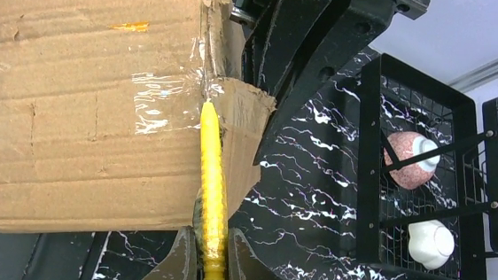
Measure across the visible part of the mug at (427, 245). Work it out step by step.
Actual size ≈ 7.9 cm
Opposite edges: (408, 245), (454, 245)
Size in pixels = 454 - 408 = 46 px
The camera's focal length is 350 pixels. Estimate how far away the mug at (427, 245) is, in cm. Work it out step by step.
Depth = focal length · actual size / size in pixels = 350 · 7.9 / 46 = 60.1 cm
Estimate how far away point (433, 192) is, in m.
0.749
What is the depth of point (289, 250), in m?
0.561
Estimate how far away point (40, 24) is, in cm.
17.6
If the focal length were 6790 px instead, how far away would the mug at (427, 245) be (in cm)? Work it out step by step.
Depth = focal length · actual size / size in pixels = 6790 · 7.9 / 46 = 1166.1 cm
